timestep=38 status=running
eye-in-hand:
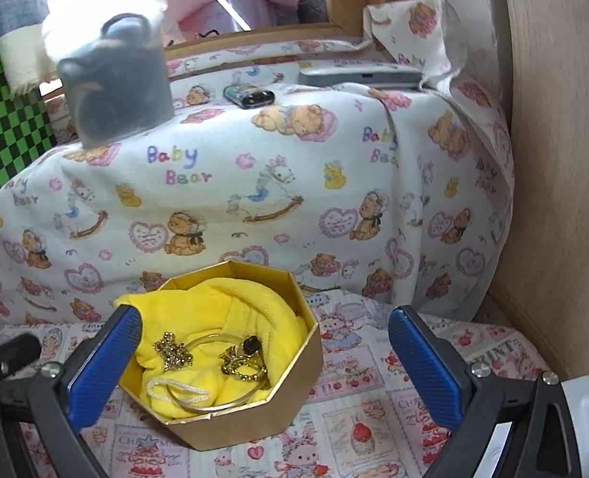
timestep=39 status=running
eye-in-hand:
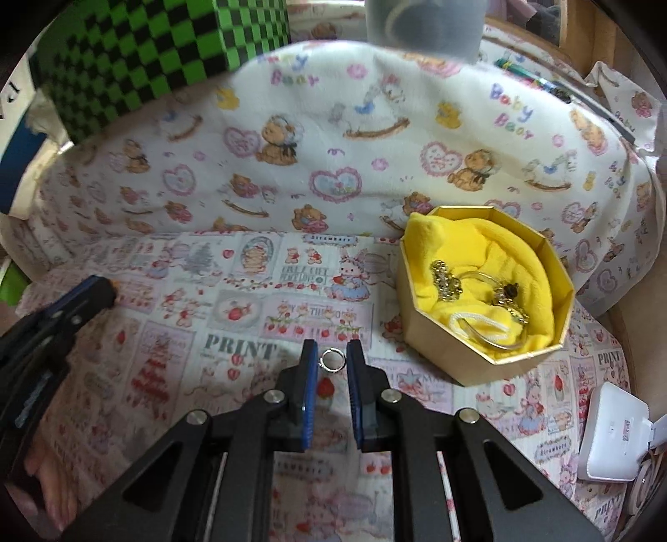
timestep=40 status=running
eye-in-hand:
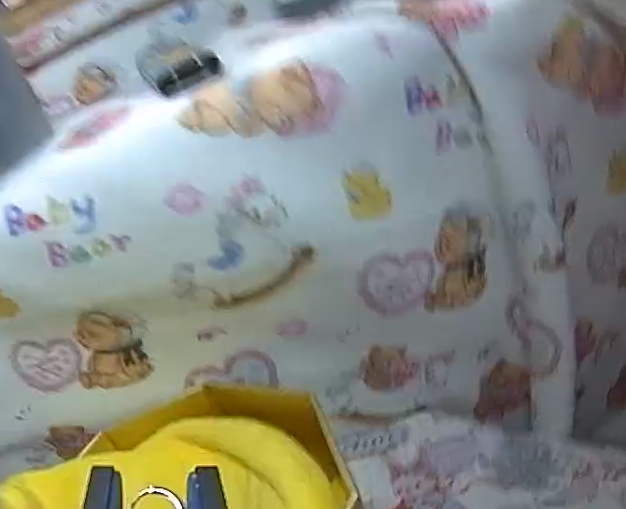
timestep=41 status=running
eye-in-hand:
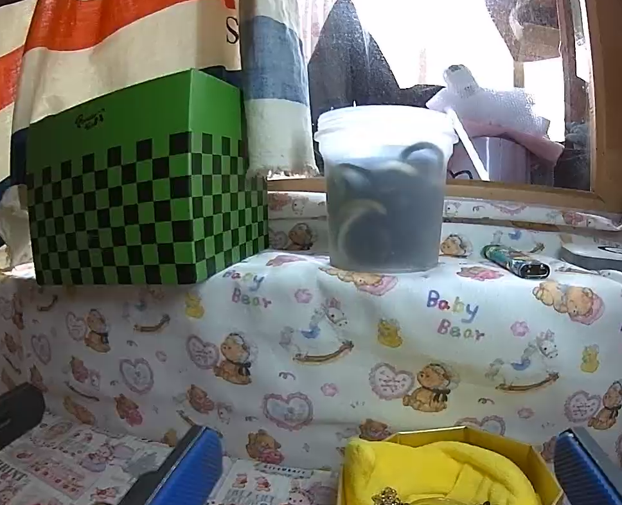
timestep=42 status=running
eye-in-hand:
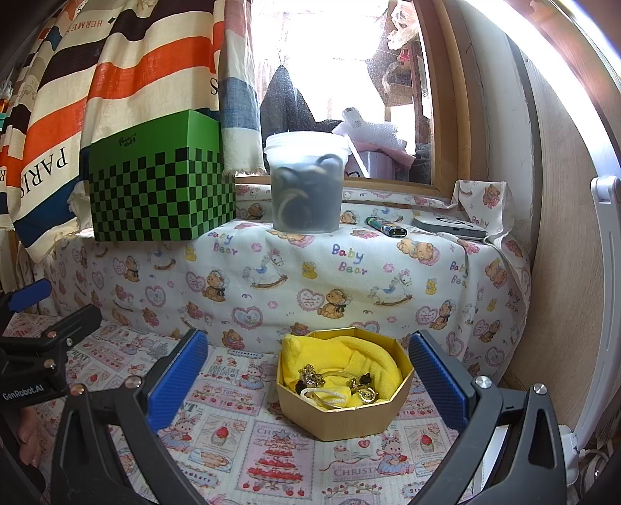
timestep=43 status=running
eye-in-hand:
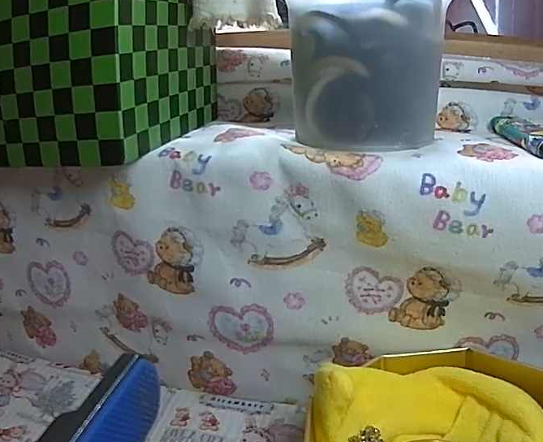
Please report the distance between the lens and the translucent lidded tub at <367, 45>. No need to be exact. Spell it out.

nine inches

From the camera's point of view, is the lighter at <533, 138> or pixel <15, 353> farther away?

pixel <15, 353>

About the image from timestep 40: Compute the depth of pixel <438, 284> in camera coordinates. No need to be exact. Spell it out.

eight inches

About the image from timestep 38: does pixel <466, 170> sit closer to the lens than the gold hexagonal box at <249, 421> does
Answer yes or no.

no

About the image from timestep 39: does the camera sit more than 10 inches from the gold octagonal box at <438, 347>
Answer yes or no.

no

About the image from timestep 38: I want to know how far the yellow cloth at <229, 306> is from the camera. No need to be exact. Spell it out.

eight inches

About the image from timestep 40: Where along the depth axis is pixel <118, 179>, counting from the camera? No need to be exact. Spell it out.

six inches

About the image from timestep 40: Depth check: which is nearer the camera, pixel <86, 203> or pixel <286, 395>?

pixel <86, 203>

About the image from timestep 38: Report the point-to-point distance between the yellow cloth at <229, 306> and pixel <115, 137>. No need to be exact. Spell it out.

five inches

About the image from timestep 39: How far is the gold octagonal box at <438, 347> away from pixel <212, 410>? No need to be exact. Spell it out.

five inches

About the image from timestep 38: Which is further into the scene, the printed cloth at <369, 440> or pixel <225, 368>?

pixel <225, 368>

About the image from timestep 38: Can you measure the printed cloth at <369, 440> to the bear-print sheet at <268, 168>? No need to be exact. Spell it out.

seven inches

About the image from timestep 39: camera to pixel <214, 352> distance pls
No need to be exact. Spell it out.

six inches

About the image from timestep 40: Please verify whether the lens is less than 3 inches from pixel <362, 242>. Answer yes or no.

no

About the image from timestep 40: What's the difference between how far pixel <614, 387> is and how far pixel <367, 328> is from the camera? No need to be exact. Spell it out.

two inches

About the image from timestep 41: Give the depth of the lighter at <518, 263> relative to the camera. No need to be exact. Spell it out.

nine inches

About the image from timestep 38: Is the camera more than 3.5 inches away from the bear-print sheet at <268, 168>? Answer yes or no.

yes

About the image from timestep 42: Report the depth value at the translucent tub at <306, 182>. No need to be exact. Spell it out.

nine inches

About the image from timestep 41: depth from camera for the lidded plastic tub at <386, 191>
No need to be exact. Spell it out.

nine inches

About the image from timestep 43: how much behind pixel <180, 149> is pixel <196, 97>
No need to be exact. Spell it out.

two inches

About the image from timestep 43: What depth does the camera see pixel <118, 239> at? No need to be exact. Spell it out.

eleven inches

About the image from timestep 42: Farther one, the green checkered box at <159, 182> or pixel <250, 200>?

pixel <250, 200>

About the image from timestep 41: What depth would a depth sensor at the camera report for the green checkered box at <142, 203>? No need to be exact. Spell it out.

nine inches

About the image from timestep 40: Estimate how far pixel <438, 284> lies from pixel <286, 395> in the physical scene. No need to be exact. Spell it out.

three inches

